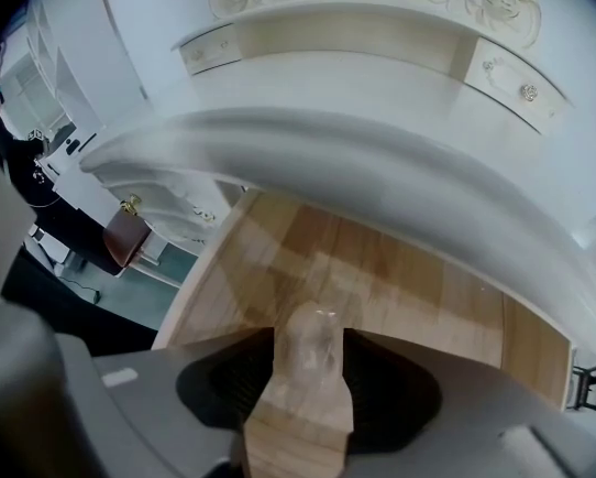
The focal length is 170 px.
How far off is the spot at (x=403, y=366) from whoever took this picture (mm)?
Somewhere near 42 millimeters.
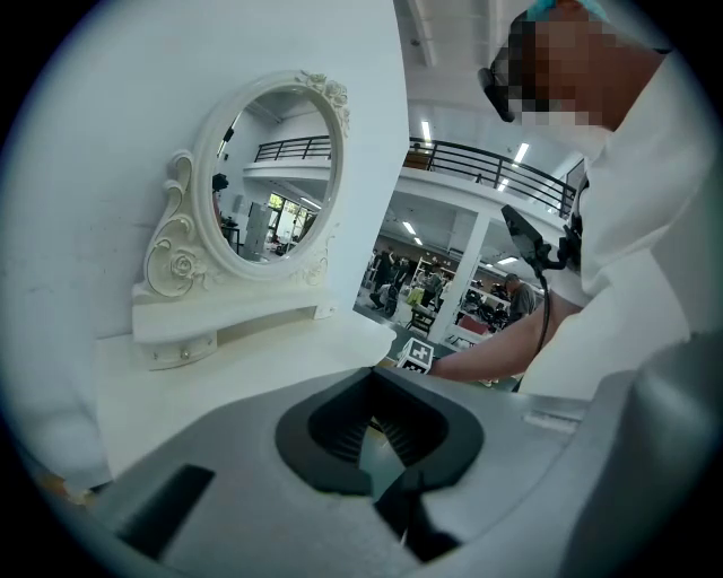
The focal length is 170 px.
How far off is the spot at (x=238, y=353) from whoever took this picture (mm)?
Somewhere near 368 millimeters.
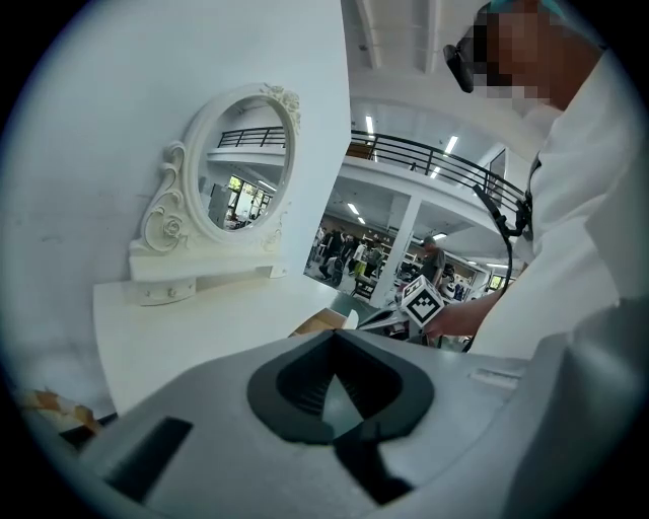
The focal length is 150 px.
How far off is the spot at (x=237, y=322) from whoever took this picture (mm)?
Somewhere near 395 millimeters.
